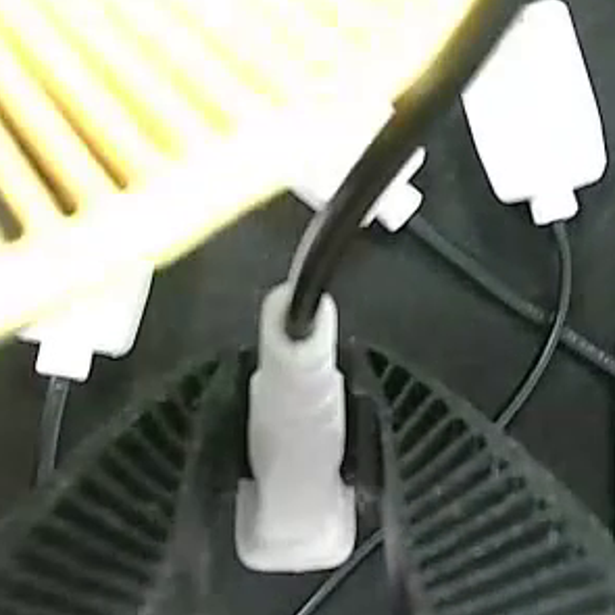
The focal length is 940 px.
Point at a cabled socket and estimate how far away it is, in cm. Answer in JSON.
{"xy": [294, 480], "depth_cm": 12.5}
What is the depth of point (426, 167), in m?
0.257
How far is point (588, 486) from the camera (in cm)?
24.8
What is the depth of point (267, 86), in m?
0.060
